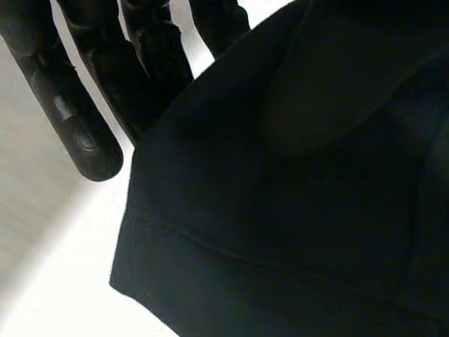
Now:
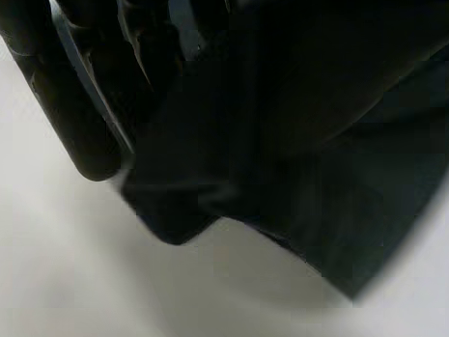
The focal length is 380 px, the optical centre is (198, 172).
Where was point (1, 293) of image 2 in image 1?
out of view
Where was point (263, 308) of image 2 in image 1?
out of view
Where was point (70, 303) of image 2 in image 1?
out of view
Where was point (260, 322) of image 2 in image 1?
out of view
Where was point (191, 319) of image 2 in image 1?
out of view
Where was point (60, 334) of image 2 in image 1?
out of view
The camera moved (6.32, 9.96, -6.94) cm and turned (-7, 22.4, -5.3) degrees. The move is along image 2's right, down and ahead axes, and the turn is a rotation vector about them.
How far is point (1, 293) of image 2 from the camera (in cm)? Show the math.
Match in image 1: out of view, so can't triangulate
Depth by eye: about 35.7 cm
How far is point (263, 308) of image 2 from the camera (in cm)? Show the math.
Match in image 1: out of view, so can't triangulate
Depth by eye: about 32.1 cm
